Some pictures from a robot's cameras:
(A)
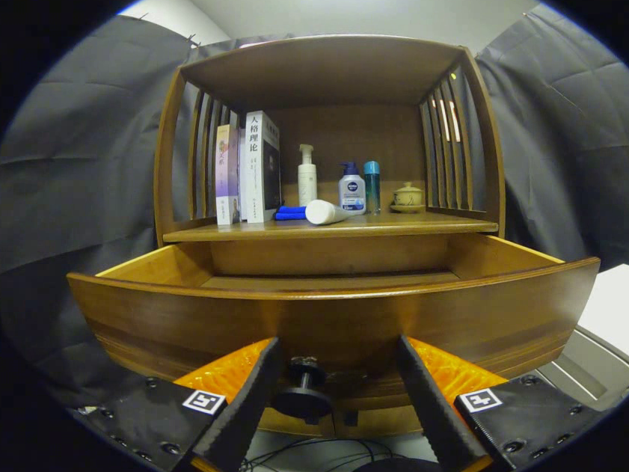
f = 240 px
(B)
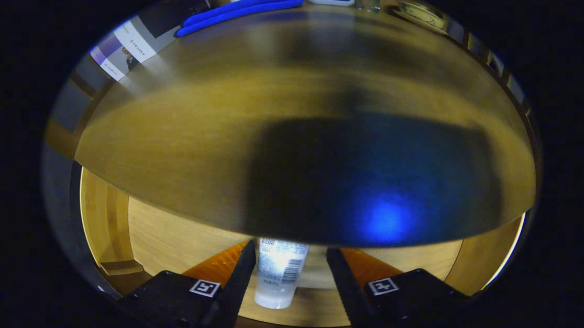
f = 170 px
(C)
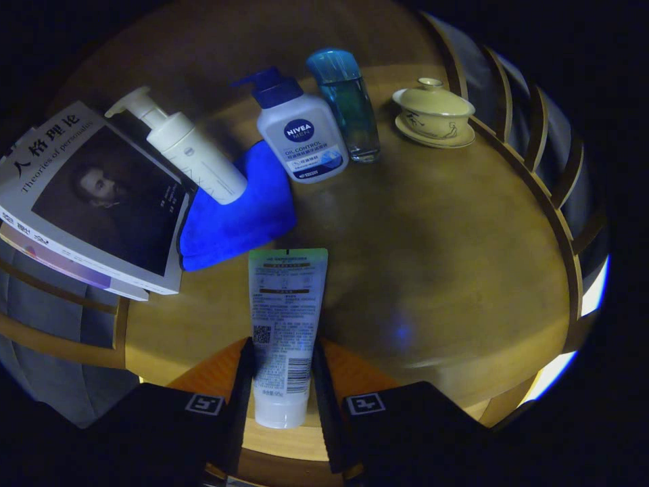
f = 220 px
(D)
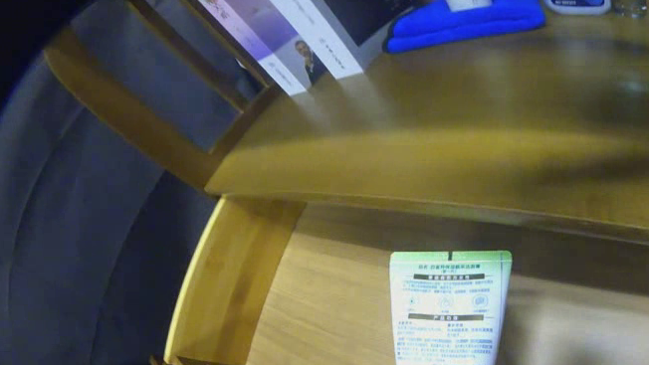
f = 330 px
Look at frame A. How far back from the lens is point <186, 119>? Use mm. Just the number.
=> 878
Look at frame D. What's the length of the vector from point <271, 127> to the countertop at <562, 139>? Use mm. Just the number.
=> 260
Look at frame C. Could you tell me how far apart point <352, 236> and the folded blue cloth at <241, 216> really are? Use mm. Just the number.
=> 106
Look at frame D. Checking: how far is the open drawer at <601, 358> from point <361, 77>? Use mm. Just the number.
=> 319
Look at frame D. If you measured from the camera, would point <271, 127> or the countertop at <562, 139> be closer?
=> countertop at <562, 139>
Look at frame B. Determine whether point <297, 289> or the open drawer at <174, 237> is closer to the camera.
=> point <297, 289>
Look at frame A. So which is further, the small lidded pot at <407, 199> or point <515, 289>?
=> small lidded pot at <407, 199>
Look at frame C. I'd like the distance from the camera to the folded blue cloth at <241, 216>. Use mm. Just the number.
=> 202
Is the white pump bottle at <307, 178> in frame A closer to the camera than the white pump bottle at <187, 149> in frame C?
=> No
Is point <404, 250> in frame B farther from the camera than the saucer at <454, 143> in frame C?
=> No
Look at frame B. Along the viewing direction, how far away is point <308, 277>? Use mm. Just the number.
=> 137
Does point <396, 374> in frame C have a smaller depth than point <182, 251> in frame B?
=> Yes
